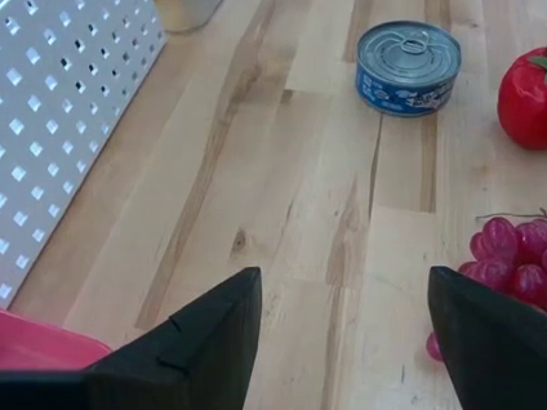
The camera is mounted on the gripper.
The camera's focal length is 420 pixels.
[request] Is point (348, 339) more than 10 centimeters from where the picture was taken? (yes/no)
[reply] Yes
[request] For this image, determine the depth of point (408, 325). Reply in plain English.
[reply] It's about 23.8 centimeters away.
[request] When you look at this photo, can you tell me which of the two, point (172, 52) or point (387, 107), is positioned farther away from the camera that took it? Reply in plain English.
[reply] Point (172, 52), I'd say.
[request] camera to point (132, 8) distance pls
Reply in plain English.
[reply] 35.7 centimeters, roughly.
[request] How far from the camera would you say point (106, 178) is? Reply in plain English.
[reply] About 32.7 centimeters.
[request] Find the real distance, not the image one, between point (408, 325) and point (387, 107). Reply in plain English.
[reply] Roughly 16.9 centimeters in a straight line.
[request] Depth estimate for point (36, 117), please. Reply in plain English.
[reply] About 27.5 centimeters from the camera.
